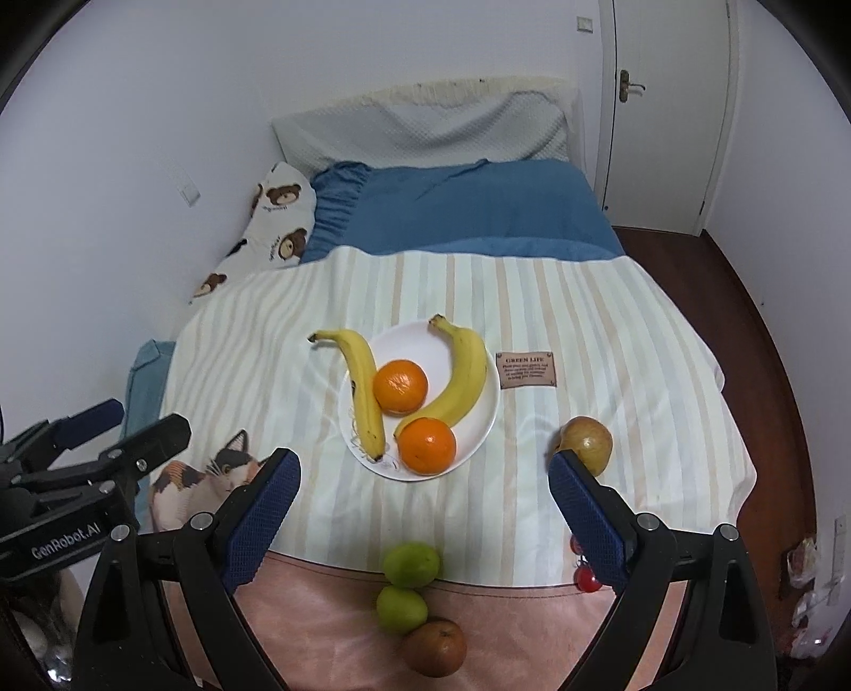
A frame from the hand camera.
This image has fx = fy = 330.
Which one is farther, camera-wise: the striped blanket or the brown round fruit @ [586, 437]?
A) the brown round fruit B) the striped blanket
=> B)
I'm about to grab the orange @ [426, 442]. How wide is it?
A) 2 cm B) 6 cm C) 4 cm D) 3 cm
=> B)
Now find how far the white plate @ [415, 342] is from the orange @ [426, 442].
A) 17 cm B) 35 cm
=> A)
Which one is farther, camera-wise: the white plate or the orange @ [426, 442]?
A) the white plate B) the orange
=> A)
